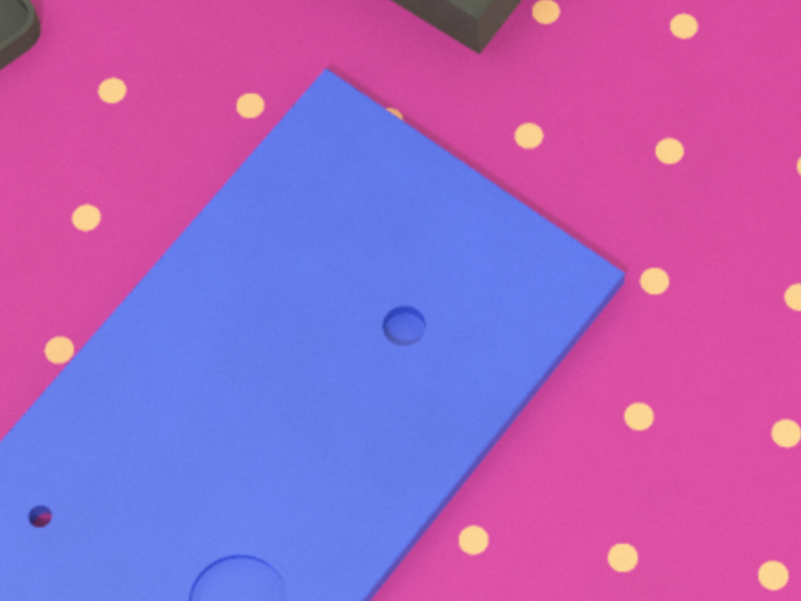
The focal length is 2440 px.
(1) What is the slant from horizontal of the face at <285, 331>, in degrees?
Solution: 0°
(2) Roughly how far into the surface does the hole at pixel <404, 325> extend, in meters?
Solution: 0.006 m
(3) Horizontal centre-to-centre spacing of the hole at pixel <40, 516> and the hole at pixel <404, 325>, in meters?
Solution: 0.116 m
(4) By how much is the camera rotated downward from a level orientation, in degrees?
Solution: 68°
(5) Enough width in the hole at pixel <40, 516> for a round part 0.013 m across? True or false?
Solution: False
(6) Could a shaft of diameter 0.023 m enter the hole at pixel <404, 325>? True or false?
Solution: False
